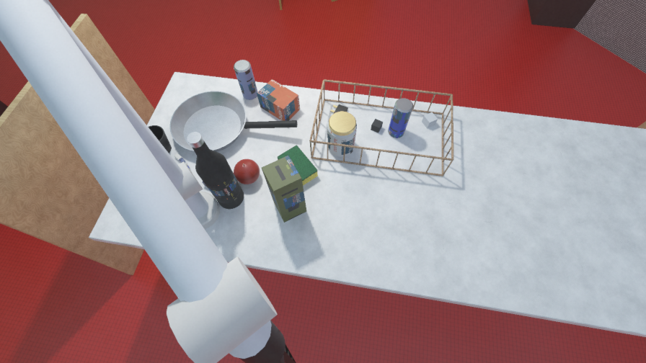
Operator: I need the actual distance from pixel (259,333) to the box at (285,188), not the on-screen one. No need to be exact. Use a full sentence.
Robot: The straight-line distance between pixel (259,333) and the box at (285,188) is 411 mm.
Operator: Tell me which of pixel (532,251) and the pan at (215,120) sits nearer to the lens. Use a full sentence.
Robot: The nearer to the camera, of pixel (532,251) and the pan at (215,120), is pixel (532,251).
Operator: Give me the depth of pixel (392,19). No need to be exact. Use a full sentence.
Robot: The distance from the camera to pixel (392,19) is 2265 mm.
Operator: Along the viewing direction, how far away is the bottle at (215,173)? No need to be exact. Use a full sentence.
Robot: The bottle at (215,173) sits 782 mm from the camera.
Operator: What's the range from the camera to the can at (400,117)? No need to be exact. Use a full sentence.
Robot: From the lens, the can at (400,117) is about 962 mm away.
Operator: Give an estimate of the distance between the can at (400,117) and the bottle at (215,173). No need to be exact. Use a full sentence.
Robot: The actual distance between the can at (400,117) and the bottle at (215,173) is close to 539 mm.
